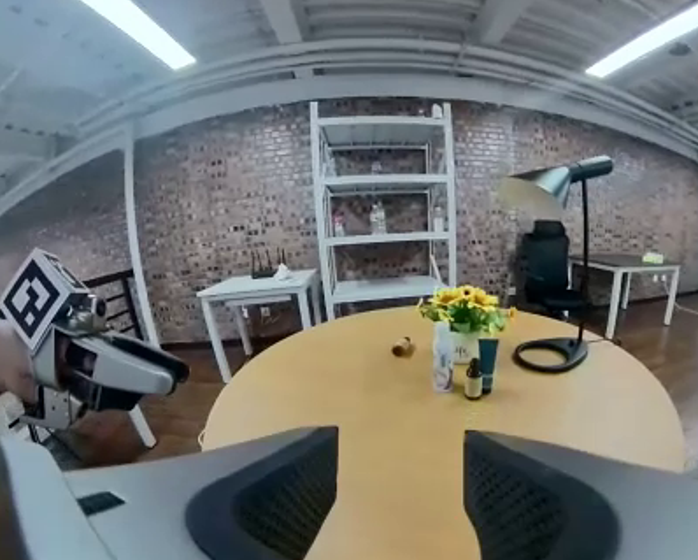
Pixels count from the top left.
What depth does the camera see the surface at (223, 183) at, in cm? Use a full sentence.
The camera sees the surface at (223, 183) at a depth of 257.9 cm.
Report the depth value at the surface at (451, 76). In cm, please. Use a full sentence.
The camera sees the surface at (451, 76) at a depth of 219.5 cm.
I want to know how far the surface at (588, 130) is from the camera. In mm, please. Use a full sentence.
Measured from the camera, the surface at (588, 130) is 2114 mm away.
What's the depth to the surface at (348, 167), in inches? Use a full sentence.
From the viewpoint of this photo, the surface at (348, 167) is 96.3 in away.
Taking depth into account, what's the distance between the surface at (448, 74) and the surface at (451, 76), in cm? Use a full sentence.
From the surface at (448, 74) to the surface at (451, 76) it is 4.0 cm.
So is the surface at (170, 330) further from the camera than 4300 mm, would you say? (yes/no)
no
